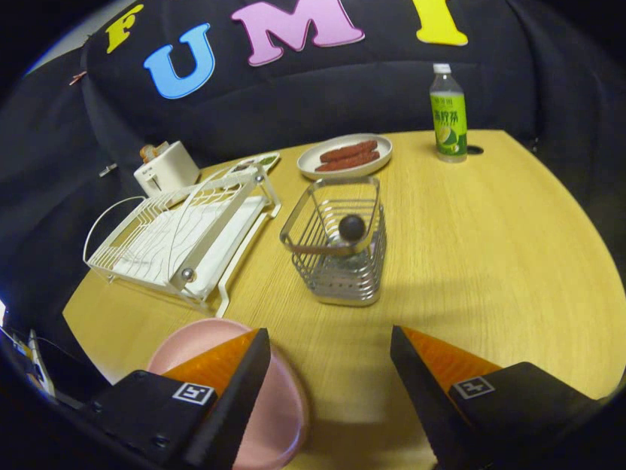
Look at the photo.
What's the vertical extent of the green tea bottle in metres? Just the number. 0.202
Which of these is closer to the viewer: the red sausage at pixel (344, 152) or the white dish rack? white dish rack
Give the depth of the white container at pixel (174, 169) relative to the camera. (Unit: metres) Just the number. 0.550
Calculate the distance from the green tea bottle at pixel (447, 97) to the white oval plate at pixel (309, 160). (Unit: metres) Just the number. 0.325
